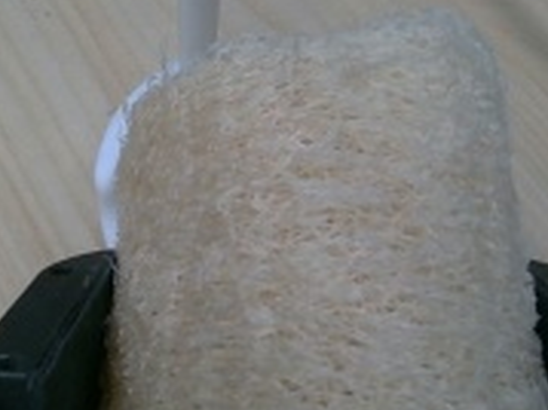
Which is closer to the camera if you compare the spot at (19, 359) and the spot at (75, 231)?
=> The spot at (19, 359).
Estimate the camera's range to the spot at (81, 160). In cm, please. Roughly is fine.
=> 15 centimetres.
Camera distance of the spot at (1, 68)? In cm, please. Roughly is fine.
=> 16 centimetres.
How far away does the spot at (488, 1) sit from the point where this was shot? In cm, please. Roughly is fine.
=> 19 centimetres.
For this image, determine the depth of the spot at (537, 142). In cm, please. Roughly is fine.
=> 17 centimetres.
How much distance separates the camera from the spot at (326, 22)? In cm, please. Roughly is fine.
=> 18 centimetres.
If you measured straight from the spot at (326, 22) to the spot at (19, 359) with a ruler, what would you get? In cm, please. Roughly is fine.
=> 14 centimetres.
